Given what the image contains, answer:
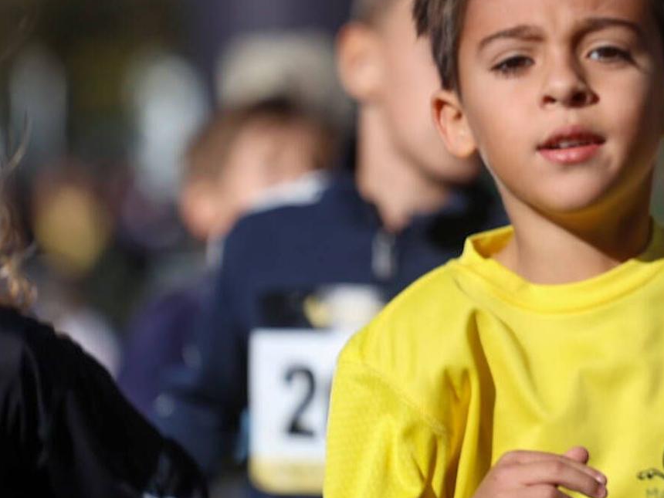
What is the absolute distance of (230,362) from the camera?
847cm

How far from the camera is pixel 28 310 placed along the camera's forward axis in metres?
6.68

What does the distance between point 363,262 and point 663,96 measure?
9.75 ft

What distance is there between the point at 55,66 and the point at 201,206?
5663 centimetres

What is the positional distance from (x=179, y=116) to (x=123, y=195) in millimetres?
4916

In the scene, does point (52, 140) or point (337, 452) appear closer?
point (337, 452)

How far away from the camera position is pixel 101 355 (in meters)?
20.3

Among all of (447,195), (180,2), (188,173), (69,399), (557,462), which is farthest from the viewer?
(180,2)

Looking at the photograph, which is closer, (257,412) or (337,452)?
(337,452)

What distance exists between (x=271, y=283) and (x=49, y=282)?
17396 millimetres

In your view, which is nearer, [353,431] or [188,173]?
[353,431]

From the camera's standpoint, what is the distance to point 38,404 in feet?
19.6

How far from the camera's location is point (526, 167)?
209 inches

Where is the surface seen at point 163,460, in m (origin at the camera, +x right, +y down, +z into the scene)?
(-0.21, 0.26, 6.19)

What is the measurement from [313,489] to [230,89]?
9762 mm

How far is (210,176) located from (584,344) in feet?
22.0

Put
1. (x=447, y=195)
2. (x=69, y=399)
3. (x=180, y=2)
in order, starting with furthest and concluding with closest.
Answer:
(x=180, y=2)
(x=447, y=195)
(x=69, y=399)

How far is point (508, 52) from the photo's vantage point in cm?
534

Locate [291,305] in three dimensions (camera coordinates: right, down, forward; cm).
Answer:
(-7, 9, 836)

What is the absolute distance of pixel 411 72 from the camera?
7816mm

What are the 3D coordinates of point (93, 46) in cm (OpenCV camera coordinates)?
(-325, -276, 6795)

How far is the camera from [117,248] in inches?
1412

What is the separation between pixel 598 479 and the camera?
477cm
